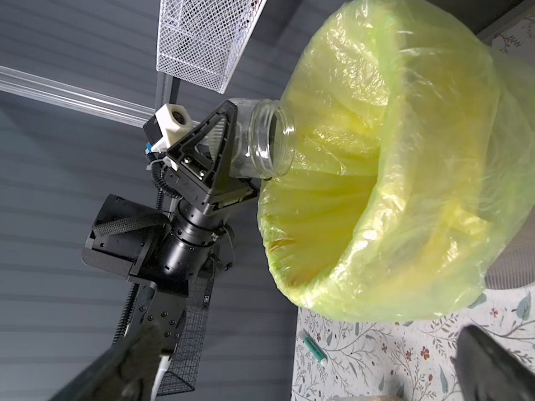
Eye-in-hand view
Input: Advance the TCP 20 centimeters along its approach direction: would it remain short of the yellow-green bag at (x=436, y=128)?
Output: No
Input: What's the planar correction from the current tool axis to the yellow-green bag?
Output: Right by 7.2 centimeters, then up by 2.9 centimeters
